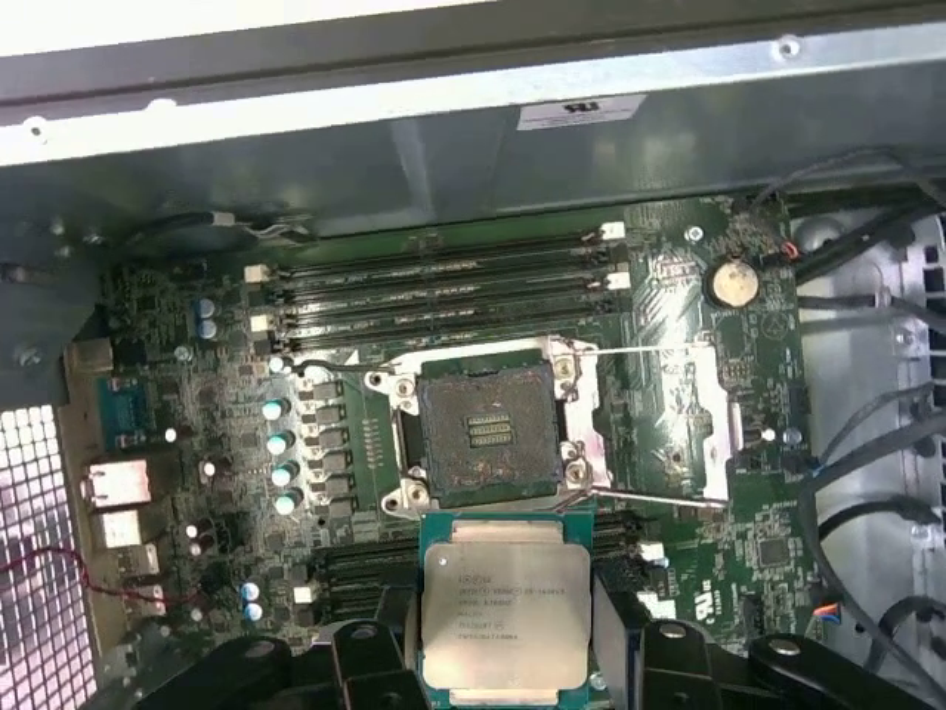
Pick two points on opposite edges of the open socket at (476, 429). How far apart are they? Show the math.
True size ~ 8.7 cm
Edge pixels: (395, 440), (593, 415)
Size in the image = sqrt((593 - 395)**2 + (440 - 415)**2) = 200 px
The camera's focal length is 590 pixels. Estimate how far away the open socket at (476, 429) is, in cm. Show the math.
Distance = focal length * true size / size in the image = 590 * 8.7 / 200 = 25.7 cm
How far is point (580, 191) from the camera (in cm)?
23.4
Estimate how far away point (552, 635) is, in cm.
14.4
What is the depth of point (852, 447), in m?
0.279
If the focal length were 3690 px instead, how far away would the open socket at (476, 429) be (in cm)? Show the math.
Distance = focal length * true size / size in the image = 3690 * 8.7 / 200 = 160.5 cm
